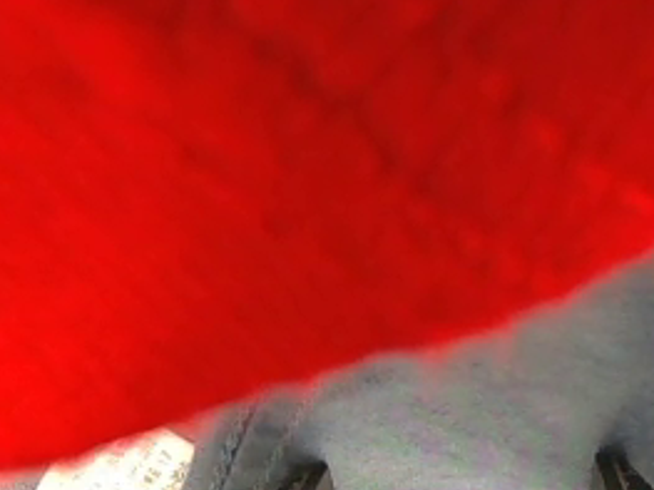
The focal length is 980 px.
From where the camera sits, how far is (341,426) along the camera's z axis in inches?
5.68

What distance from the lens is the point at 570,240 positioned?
12.2 cm

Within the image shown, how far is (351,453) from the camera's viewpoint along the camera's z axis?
0.479ft

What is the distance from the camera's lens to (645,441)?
0.15m

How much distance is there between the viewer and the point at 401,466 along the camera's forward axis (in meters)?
0.15

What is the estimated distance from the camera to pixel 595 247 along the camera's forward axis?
123 mm

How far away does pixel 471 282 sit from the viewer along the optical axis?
12.6 cm

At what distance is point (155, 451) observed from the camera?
145 millimetres

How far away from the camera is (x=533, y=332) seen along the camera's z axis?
141 mm
